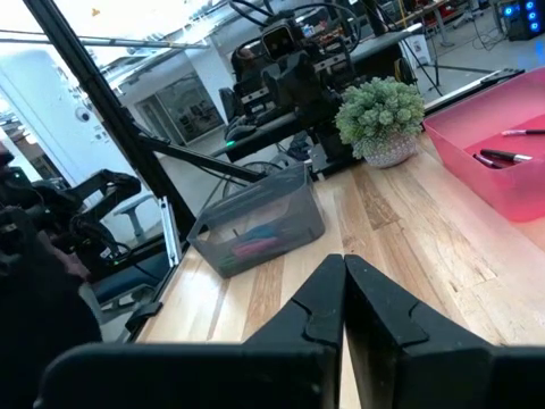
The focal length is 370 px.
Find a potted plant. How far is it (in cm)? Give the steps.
Pixel: (380, 114)
Edges: (368, 161), (391, 78)
Apparent span = √((391 - 368)² + (161 - 78)²) = 86 px
Actual span ≈ 13.8 cm
Distance from the camera = focal length · actual span / apparent span = 370 · 13.8 / 86 = 59.4 cm
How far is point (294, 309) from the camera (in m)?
0.071
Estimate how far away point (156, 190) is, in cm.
77.2
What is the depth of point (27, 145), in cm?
372.9
